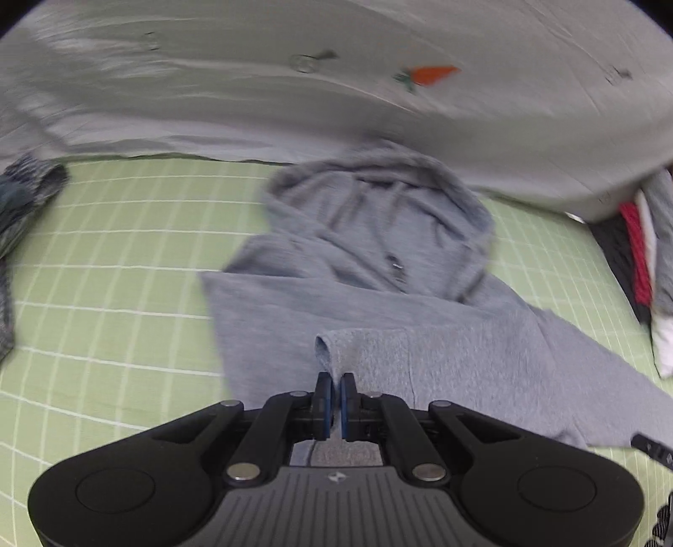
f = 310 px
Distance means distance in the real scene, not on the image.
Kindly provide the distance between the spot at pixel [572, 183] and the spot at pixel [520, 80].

22.0 centimeters

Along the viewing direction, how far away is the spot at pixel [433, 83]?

Looks like 28.9 centimeters.

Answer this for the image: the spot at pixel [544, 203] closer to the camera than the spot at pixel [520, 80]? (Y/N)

N.

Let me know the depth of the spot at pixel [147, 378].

It's about 20.4 centimeters away.

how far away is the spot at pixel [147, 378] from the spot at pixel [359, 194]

Straight line: 28.0 centimeters.

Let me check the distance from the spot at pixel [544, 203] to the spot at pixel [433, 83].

Looks like 29.3 centimeters.

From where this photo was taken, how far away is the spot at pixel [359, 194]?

The depth is 33.7 centimeters.

